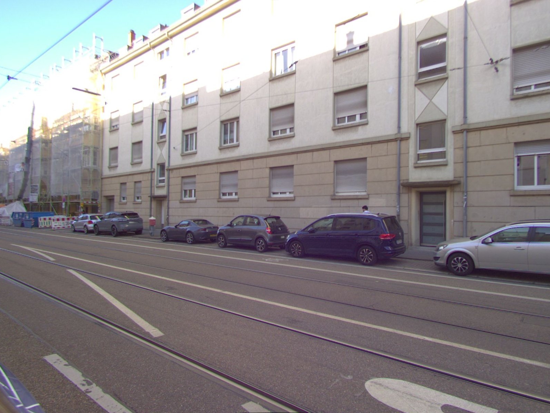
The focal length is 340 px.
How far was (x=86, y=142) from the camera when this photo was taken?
3310 centimetres

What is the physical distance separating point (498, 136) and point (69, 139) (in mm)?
34913

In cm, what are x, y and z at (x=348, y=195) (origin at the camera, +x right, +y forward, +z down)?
(340, 1578, -48)

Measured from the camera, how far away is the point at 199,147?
23.1 m

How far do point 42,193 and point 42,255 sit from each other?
3147 centimetres

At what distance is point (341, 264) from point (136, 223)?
54.2 feet

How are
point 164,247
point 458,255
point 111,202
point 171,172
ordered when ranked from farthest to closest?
point 111,202 > point 171,172 > point 164,247 > point 458,255

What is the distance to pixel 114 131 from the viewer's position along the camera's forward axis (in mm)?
31172

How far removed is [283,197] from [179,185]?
9.59 m

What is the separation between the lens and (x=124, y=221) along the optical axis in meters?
22.3

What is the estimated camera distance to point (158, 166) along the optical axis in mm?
26602

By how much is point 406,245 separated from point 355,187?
4.89 m

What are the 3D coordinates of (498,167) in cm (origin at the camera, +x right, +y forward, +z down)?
(793, 1210, -136)

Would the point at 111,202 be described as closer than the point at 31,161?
Yes

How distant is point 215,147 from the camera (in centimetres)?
2202

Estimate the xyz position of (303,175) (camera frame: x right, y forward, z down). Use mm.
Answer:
(1461, 17508, -1543)

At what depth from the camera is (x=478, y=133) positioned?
12.5m

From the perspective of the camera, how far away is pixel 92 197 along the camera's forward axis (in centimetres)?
3174

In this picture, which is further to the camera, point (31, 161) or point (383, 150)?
point (31, 161)

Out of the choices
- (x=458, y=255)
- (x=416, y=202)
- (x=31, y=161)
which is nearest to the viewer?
(x=458, y=255)

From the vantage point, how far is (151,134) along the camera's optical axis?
2685 cm

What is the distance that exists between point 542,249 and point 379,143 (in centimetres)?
790

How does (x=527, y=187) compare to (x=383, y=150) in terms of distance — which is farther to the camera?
(x=383, y=150)
